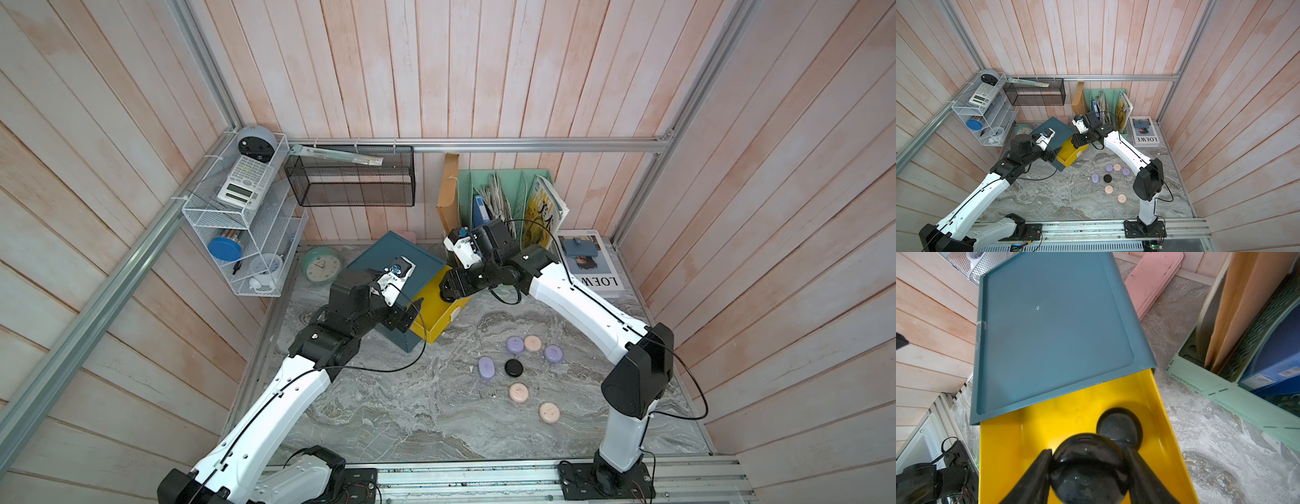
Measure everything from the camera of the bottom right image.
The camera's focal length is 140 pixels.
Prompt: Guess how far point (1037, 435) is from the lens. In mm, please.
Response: The camera is 187 mm from point (1037, 435).

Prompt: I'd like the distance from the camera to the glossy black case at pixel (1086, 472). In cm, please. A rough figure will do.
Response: Roughly 7 cm.

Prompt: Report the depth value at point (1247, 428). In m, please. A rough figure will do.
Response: Roughly 0.24 m.

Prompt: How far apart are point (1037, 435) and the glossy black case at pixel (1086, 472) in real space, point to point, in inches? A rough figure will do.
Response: They're about 5 in apart.

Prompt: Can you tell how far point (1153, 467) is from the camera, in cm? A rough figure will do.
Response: About 14 cm from the camera.

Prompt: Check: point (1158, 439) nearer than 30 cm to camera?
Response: yep

